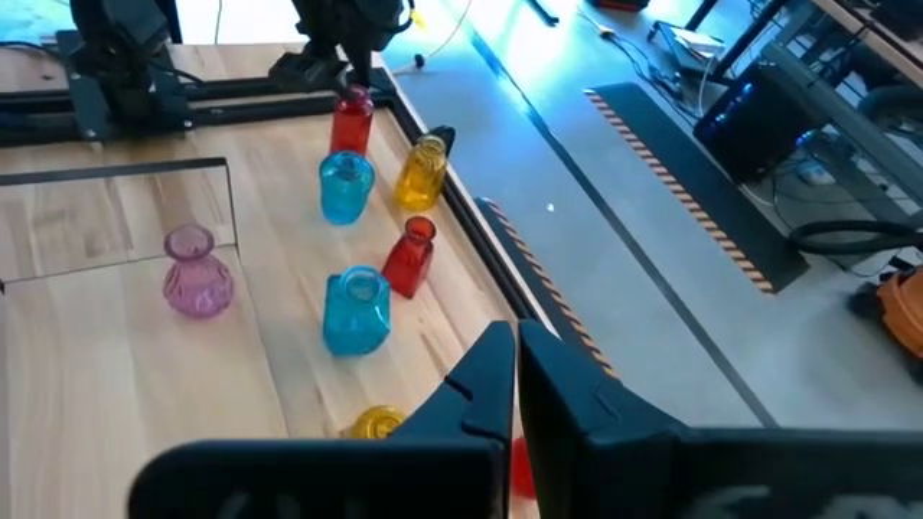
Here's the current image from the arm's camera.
Operator: Should a gripper that must stay clear of the red vase at (405, 268) avoid moving left from the striped strip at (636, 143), as seen by the camera?
(A) yes (B) no
Robot: A
Operator: Which direction, left or right as seen in the image, should the striped strip be nudged to get it farther from the yellow vase at (421, 179)?
(A) right (B) left
Robot: A
Operator: Would an on-camera flash light the yellow vase at (421, 179) more strongly than the pink vase at (196, 283)?
(A) no (B) yes
Robot: A
Operator: Relative to the red vase at (405, 268), does the striped strip belong to the background or the foreground of the shot?
(A) the background (B) the foreground
Robot: A
Operator: Which way should the camera pan to bring the pink vase at (196, 283) to the centre of the view, left or right?
(A) right (B) left
Robot: B
Operator: If a pan meant to centre the pink vase at (196, 283) went the right way but far too far, which edge of the view would the pink vase at (196, 283) drift toward, left or right?
(A) left (B) right
Robot: B
